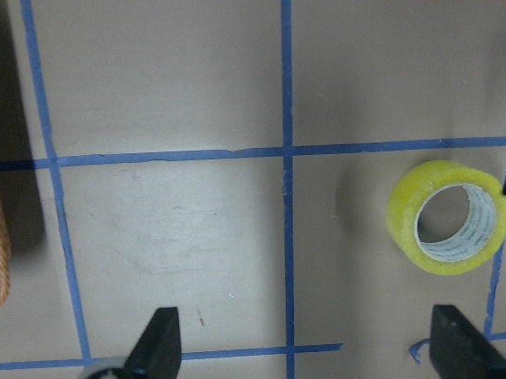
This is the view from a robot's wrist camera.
- I'm aiming for the roll near (452, 255): left or right from here?
- right
- How far does the hand have to reach forward to get level with the roll near (452, 255)? Say it as you would aloud.
- two hundred sixty-one millimetres
